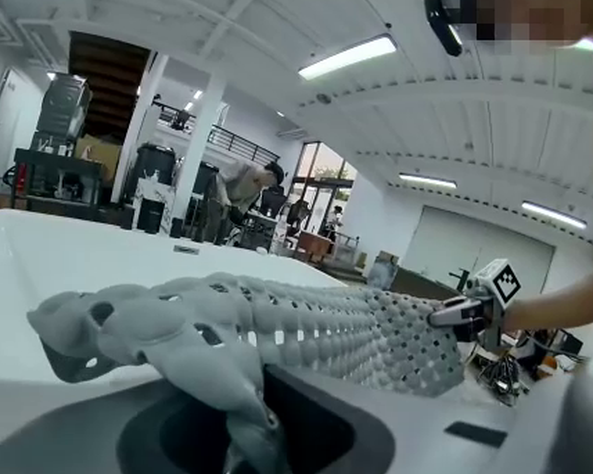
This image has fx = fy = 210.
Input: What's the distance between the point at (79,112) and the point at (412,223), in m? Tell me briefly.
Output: Estimated: 7.03 meters.
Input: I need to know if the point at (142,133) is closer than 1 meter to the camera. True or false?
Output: false
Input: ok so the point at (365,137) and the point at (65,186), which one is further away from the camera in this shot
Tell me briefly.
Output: The point at (365,137), it's more distant.
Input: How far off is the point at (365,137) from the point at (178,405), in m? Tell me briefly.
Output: 4.54 meters or so.
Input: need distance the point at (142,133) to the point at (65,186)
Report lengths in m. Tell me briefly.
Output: Approximately 1.83 meters.
